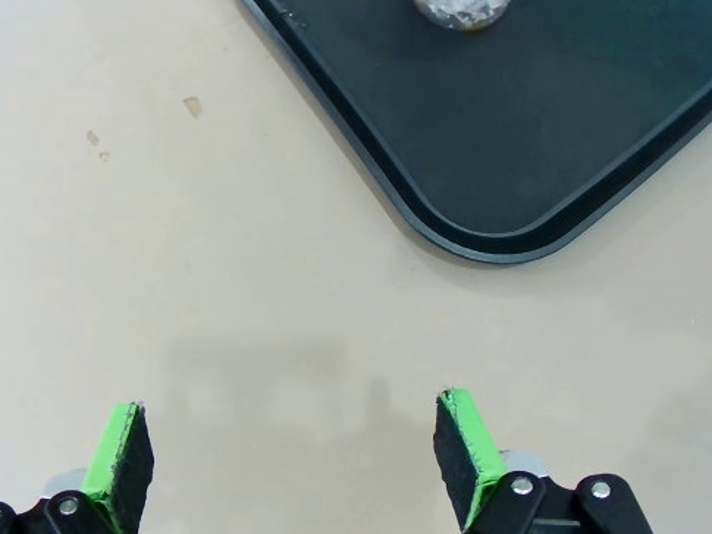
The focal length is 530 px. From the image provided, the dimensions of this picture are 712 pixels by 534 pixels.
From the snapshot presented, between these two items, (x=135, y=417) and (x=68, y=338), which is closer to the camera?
(x=135, y=417)

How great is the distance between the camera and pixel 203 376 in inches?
9.62

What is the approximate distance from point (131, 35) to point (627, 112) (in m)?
0.277

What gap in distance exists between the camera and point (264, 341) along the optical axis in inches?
9.69

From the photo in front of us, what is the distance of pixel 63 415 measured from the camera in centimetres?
24.2

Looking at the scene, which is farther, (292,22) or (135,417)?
(292,22)

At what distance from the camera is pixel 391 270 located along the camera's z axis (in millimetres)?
250

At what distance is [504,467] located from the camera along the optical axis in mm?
109

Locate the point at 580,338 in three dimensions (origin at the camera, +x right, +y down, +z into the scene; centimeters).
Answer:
(11.1, 3.5, 24.6)

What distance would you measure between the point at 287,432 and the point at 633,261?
19.3 centimetres

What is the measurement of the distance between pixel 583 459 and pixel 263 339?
170 millimetres

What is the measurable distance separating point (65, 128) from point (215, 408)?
0.568 feet

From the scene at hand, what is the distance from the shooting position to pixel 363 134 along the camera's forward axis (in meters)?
0.253

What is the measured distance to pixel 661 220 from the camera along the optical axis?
0.824ft

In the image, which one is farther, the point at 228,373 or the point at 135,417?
the point at 228,373

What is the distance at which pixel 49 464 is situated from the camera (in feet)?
0.785

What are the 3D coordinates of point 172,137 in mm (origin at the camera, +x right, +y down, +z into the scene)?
(-93, -67, 256)

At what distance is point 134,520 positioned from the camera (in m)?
0.106

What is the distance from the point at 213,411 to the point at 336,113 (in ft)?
0.510

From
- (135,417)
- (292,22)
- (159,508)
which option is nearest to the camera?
(135,417)

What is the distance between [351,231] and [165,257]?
3.64 inches

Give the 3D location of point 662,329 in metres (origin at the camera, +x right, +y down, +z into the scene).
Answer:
(0.161, 0.033, 0.246)

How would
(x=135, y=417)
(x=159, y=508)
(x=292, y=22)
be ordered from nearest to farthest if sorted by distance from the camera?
(x=135, y=417) → (x=159, y=508) → (x=292, y=22)
